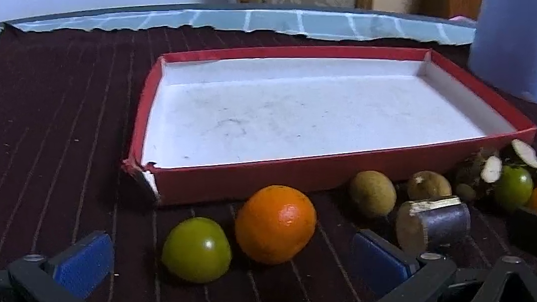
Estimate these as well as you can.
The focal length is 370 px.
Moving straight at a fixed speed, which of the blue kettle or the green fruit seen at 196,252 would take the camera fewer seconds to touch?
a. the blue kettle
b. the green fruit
b
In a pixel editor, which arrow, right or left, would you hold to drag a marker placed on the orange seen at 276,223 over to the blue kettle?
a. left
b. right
b
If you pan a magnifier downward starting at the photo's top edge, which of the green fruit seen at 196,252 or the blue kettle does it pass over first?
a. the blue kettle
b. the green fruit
a
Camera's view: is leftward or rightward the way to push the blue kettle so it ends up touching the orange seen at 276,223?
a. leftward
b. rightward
a
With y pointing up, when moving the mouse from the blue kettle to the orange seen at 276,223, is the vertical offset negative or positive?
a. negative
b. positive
a
